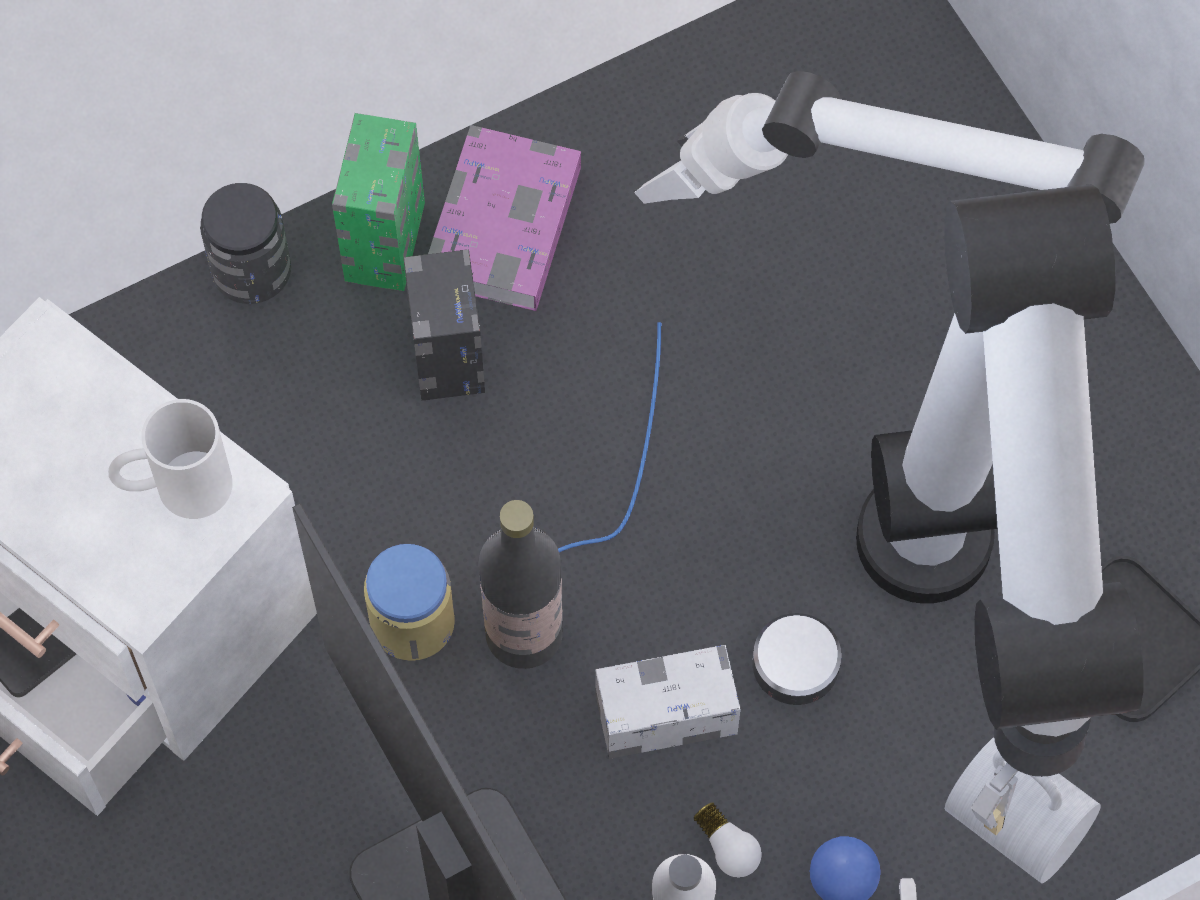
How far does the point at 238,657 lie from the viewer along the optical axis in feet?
9.86

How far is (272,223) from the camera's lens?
3155 millimetres

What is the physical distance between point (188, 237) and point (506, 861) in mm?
1461

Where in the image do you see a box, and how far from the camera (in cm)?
(378, 201), 311.0 cm

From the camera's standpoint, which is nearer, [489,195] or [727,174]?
[727,174]

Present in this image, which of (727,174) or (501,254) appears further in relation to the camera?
(501,254)

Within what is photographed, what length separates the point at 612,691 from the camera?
3009 mm

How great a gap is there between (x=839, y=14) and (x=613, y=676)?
0.81m

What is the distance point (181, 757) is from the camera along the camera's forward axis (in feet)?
10.02

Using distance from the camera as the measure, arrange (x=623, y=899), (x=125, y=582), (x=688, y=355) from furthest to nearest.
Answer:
(x=688, y=355)
(x=623, y=899)
(x=125, y=582)

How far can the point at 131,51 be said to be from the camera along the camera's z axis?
4.34 metres

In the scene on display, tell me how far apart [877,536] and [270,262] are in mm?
666

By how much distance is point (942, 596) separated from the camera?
10.190 ft

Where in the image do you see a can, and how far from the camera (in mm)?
(796,659), 3063 mm

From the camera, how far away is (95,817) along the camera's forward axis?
303.7cm

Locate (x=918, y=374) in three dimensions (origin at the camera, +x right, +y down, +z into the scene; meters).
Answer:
(0.323, -0.077, 3.223)

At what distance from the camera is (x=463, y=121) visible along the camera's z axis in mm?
4292

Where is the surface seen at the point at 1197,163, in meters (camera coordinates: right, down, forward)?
(0.564, -0.270, 2.996)

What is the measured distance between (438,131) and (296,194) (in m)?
0.21
